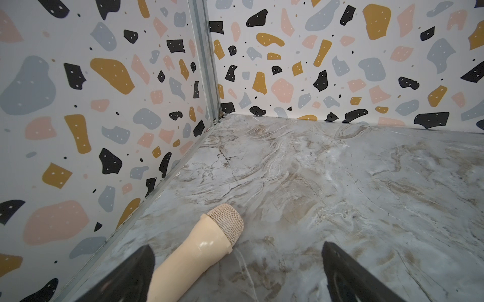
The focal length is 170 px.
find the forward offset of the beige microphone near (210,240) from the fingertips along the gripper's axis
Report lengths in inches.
I'd say 2.1 in.

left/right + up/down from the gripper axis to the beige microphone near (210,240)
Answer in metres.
You'd move 0.029 m left and 0.059 m down.

